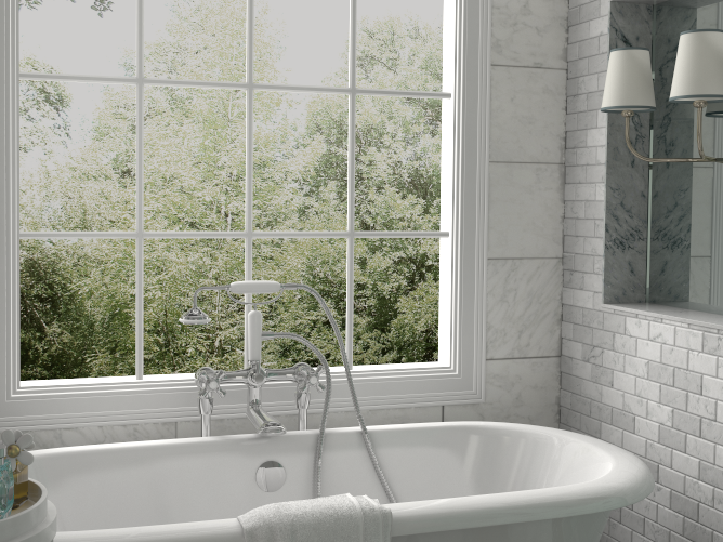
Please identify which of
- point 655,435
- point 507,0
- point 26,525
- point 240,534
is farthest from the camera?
point 507,0

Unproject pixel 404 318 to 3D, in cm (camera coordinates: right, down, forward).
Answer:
(40, 45, 911)

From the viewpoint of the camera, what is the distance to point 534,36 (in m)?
3.66

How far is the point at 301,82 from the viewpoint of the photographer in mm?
8597

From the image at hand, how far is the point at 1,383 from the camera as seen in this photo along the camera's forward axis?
309 centimetres

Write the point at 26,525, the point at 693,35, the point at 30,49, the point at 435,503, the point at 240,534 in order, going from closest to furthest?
the point at 26,525
the point at 240,534
the point at 435,503
the point at 693,35
the point at 30,49

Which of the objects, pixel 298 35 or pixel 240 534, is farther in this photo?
pixel 298 35

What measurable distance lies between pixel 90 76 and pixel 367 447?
1.54m

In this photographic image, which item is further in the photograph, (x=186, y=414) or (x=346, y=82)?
(x=346, y=82)

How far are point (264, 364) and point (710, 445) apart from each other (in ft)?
19.7

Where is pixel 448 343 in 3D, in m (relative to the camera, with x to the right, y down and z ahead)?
(0.33, 0.27, 3.65)

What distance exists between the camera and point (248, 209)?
3354 mm

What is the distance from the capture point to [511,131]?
365 centimetres

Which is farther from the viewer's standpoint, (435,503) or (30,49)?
(30,49)

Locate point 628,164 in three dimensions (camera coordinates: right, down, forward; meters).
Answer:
(0.97, -0.39, 3.51)

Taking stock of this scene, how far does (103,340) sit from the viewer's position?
817 centimetres

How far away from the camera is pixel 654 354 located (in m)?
3.25

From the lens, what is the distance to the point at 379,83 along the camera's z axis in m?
8.85

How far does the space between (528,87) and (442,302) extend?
89 cm

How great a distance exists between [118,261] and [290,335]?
5.26 meters

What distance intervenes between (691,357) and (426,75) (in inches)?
249

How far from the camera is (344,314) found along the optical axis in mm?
8904

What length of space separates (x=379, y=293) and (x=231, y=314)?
142 cm
